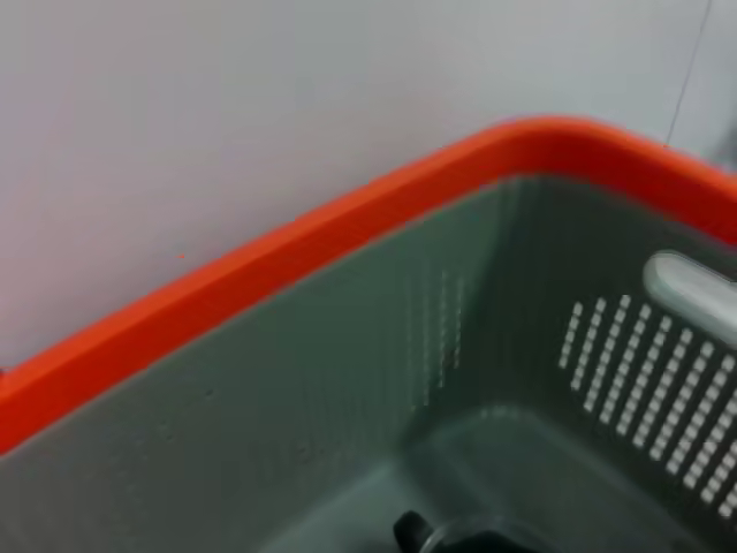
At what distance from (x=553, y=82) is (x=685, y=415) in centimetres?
17.1

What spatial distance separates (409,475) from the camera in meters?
0.392

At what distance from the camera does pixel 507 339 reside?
0.379 metres

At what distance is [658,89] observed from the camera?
40.3 cm

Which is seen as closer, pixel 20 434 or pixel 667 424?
pixel 20 434

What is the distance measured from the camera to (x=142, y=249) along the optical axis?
0.268 metres

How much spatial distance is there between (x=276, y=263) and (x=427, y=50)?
0.355 feet

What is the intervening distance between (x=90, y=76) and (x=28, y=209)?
0.167 ft

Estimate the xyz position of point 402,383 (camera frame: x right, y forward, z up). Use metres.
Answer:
(0.021, 0.363, -0.053)

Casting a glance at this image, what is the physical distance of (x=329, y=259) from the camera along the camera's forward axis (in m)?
0.276

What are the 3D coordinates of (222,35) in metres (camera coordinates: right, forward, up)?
(-0.045, 0.232, 0.081)

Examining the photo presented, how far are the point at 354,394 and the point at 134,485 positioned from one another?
0.109 meters

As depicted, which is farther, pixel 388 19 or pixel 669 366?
pixel 669 366

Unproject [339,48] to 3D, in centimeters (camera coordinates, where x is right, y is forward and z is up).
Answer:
(-0.8, 26.2, 8.6)

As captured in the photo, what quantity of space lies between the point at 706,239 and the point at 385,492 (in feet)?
0.690

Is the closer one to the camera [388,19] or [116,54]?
[116,54]

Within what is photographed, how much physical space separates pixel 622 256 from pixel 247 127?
173mm

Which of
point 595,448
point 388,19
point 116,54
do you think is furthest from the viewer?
point 595,448

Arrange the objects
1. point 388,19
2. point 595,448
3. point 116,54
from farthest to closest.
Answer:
1. point 595,448
2. point 388,19
3. point 116,54

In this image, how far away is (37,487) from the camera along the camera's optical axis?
0.247 meters

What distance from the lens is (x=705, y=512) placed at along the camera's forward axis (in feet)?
1.150

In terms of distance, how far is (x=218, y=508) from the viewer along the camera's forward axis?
0.326 m

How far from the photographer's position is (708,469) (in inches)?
13.31
